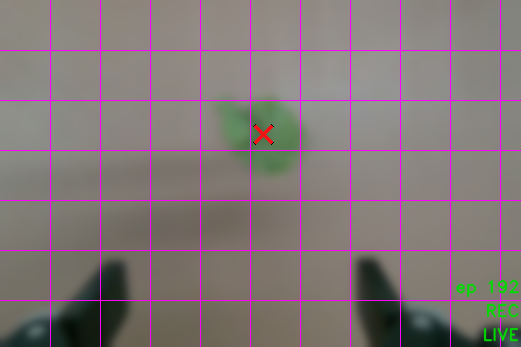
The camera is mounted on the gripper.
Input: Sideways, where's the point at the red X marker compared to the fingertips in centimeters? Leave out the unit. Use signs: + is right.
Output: +0.7
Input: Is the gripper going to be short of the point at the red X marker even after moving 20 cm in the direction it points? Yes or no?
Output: Yes.
